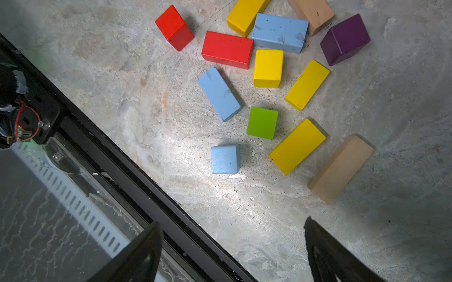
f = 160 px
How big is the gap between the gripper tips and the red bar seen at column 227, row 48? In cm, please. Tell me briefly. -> Roughly 18.5 cm.
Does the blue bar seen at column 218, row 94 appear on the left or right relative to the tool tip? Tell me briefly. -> Left.
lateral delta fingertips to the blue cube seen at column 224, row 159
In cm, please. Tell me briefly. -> Something like 0.7 cm left.
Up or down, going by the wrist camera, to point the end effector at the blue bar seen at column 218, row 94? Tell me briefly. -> That's a move up.
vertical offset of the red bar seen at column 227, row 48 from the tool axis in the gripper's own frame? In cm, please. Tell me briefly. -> Move the gripper 9.4 cm up.
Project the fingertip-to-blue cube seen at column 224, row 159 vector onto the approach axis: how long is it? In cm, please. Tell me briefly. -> Looks like 9.2 cm.
